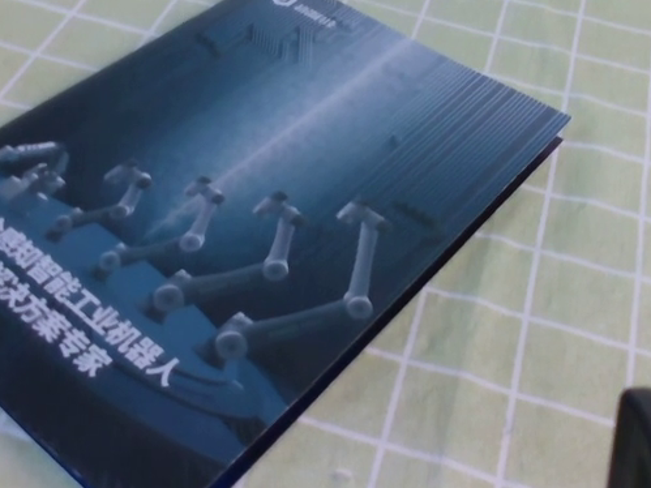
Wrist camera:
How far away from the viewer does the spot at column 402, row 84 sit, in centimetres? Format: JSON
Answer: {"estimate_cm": 44.3}
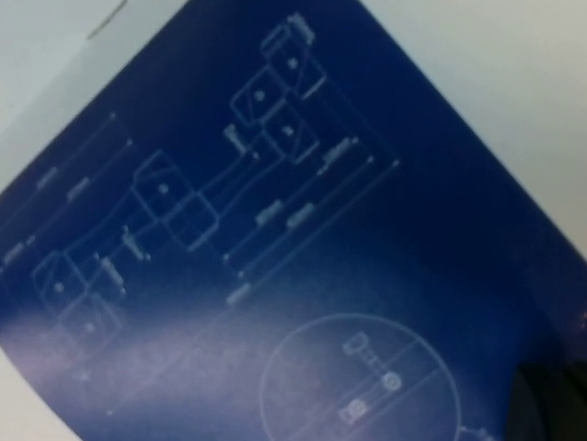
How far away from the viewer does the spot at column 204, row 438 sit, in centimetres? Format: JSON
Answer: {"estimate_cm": 13.4}
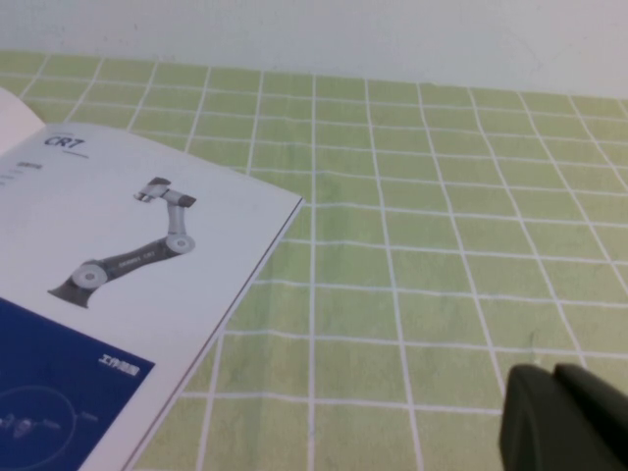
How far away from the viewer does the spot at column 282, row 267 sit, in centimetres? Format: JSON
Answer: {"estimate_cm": 35.5}
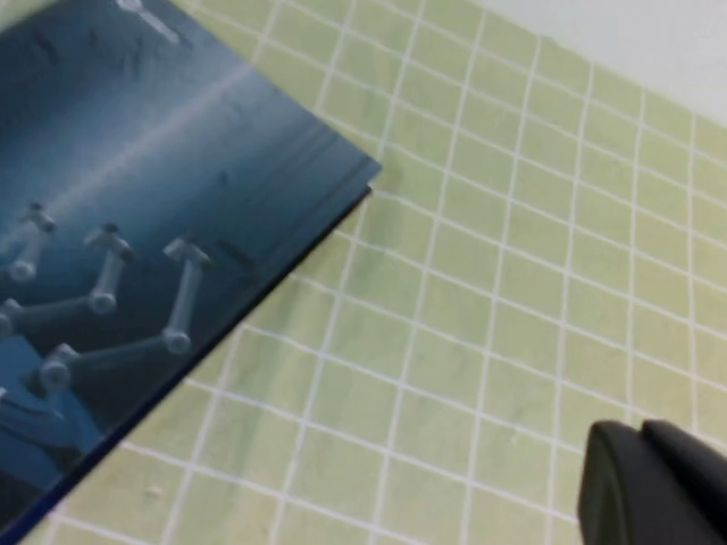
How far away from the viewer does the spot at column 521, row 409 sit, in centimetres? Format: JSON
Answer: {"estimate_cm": 41.0}
